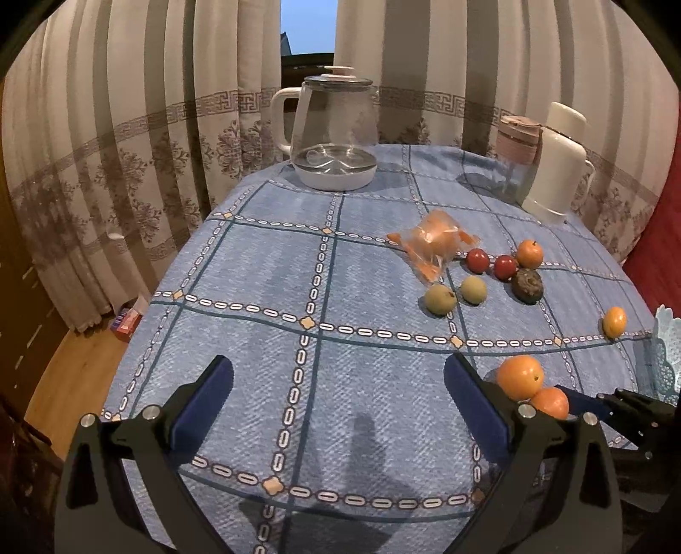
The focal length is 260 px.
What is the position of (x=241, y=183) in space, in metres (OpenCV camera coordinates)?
(-0.174, -0.179, 0.436)

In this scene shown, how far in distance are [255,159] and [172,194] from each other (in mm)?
304

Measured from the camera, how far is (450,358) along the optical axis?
0.101 meters

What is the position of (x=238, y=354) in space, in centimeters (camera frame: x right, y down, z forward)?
(-7.4, 5.5, 18.3)

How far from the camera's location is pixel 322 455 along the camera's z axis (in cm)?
13.5

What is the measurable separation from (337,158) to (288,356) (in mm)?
377

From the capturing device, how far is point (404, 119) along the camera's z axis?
0.534m

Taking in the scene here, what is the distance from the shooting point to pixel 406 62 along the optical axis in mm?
431

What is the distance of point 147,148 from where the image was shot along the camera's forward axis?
0.519 meters

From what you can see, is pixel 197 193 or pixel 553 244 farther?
pixel 197 193

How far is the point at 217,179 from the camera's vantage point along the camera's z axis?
1.798 feet

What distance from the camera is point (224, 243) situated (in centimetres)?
27.3

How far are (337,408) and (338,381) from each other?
0.072 feet

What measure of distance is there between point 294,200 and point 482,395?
1.139 feet

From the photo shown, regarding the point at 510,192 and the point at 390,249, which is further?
the point at 510,192

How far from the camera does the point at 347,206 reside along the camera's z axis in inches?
14.44

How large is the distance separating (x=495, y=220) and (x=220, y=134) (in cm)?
57.0

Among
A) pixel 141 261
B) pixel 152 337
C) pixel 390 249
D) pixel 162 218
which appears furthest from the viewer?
pixel 141 261

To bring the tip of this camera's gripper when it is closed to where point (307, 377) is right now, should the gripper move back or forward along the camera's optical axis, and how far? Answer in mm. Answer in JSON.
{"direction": "forward", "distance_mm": 49}

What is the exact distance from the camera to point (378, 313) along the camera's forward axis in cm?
22.5

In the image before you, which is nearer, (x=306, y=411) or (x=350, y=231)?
(x=306, y=411)

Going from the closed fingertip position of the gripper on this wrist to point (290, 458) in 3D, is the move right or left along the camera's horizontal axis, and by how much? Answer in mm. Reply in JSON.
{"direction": "left", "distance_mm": 28}

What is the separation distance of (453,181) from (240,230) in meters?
0.424

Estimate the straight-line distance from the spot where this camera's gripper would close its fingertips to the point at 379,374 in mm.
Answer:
70

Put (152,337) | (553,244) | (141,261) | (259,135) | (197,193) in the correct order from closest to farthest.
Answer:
(152,337) < (553,244) < (259,135) < (197,193) < (141,261)

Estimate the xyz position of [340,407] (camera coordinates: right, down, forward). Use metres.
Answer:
(0.002, 0.085, 0.163)

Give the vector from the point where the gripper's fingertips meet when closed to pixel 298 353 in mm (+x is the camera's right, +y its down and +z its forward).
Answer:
(-29, 20, 62)
